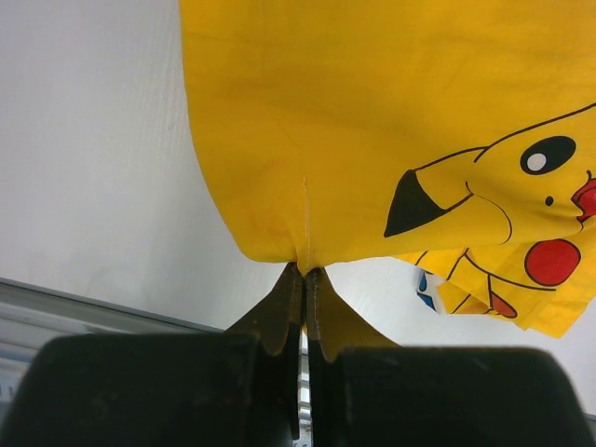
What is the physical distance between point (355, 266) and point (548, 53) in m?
0.18

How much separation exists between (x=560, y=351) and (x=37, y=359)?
401mm

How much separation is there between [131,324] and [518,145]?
31.9 cm

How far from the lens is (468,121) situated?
0.721 ft

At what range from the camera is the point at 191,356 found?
0.03 m

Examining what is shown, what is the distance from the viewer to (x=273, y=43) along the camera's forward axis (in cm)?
19.7

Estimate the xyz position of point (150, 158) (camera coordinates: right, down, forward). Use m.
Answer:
(-0.100, -0.043, 0.237)

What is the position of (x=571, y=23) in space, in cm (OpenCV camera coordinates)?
(14.5, -10.8, 19.4)

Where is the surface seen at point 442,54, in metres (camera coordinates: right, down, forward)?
(0.079, -0.096, 0.204)

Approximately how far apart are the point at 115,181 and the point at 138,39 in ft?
0.30

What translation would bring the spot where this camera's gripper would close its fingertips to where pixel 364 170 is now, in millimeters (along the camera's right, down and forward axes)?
(37, -52, 73)

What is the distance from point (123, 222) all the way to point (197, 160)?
7.6 centimetres

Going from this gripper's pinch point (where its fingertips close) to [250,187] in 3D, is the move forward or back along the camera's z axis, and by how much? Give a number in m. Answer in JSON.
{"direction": "forward", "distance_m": 0.082}

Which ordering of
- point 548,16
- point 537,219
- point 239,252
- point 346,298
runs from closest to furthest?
point 548,16
point 537,219
point 239,252
point 346,298

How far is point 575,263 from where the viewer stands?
0.25 metres

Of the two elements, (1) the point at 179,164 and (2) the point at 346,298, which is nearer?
(1) the point at 179,164

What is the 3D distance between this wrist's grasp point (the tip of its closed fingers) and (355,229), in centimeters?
8.8

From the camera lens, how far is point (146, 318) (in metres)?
0.30

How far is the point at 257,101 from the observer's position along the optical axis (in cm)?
21.3

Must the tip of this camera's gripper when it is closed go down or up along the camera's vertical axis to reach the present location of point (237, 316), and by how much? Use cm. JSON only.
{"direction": "down", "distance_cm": 5.8}

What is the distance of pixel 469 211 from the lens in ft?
0.75

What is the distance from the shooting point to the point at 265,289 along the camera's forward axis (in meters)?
0.29

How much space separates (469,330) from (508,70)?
0.681 ft

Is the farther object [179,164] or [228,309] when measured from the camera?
[228,309]

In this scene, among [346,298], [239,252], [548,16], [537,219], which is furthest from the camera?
[346,298]

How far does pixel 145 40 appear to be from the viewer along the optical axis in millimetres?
203

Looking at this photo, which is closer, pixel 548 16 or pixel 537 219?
pixel 548 16
